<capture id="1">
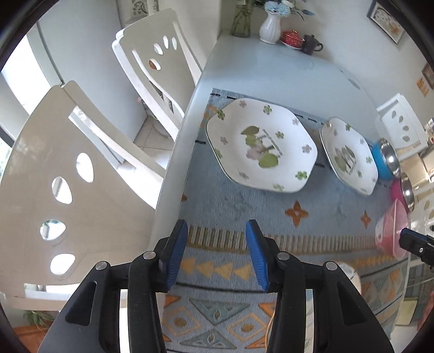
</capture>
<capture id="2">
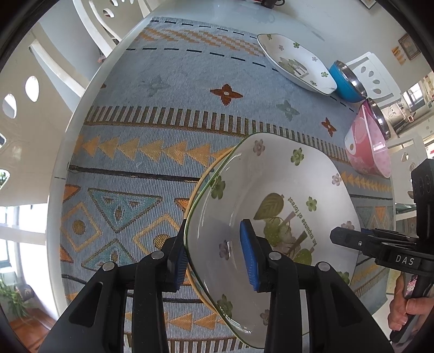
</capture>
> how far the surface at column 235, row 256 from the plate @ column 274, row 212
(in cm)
Close to 5.5cm.
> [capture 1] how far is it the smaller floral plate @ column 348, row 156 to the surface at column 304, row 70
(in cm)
The distance is about 37.9cm.
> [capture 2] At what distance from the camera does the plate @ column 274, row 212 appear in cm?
It's about 14.6cm away.
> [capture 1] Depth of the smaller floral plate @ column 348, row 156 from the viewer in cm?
Somewhere near 28.9cm.
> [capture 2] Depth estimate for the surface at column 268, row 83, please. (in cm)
It's roughly 23.0cm from the lens.
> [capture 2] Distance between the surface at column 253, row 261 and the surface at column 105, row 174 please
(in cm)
It comes to 16.1cm.
